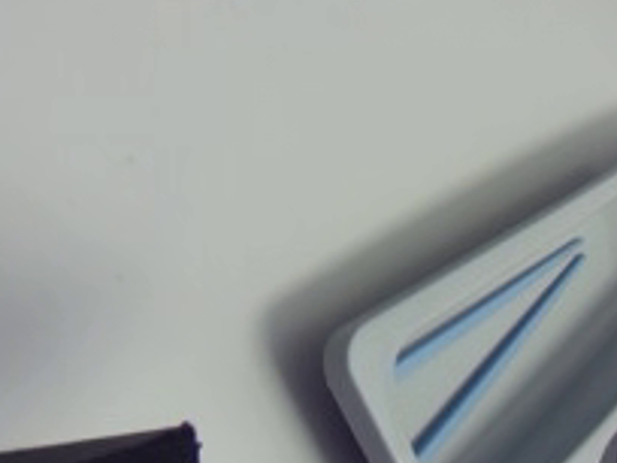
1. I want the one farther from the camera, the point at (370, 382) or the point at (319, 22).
The point at (319, 22) is the more distant one.
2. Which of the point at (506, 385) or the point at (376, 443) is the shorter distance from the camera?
Should be the point at (376, 443).
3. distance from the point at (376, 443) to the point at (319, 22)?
Around 17.1 cm, point to point.
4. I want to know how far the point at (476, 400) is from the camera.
The camera is 25.6 cm from the point at (476, 400).
